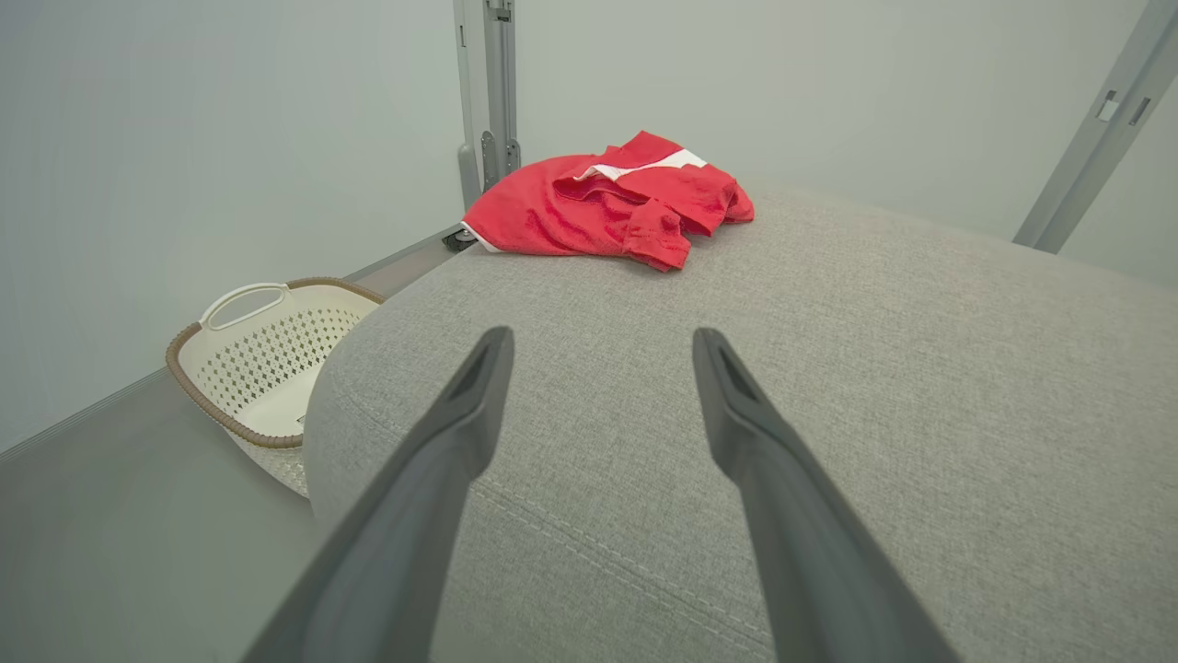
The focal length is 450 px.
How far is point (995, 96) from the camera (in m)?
0.609
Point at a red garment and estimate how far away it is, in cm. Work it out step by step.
Position in the image: (611, 203)
Edges: (499, 183), (753, 213)
Size in the image = √((753 − 499)² + (213 − 183)²) = 256 px
Real size ≈ 22.6 cm
Depth = focal length × real size / size in the image = 450 × 22.6 / 256 = 39.7 cm
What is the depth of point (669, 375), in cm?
25.7
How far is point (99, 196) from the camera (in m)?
0.483
